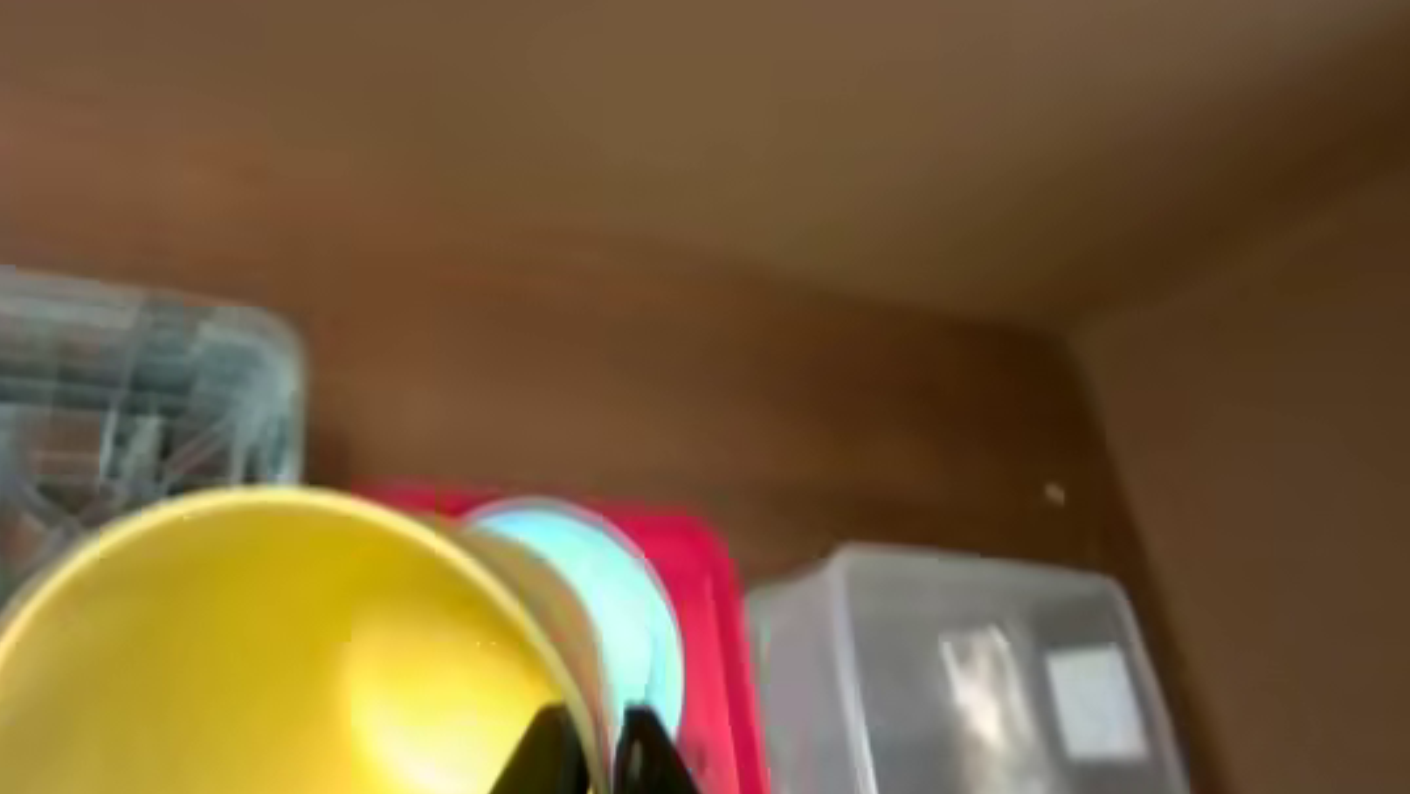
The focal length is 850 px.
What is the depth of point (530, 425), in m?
0.574
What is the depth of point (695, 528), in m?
0.595
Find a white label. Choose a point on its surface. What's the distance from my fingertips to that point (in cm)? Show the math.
Where the fingertips would meet: pixel (595, 746), depth ≈ 9.5 cm
White label: pixel (1102, 721), depth ≈ 63.3 cm
Forward = object depth - fingertip depth = 63.3 - 9.5 = 53.8 cm
Right of the fingertips ≈ 37.5 cm
Down from the fingertips ≈ 17.4 cm
Total distance = √(forward² + right² + down²) = √(53.8² + 37.5² + 17.4²) = 67.8 cm
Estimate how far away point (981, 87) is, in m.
0.555
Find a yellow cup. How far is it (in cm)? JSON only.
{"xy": [263, 682], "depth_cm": 11.2}
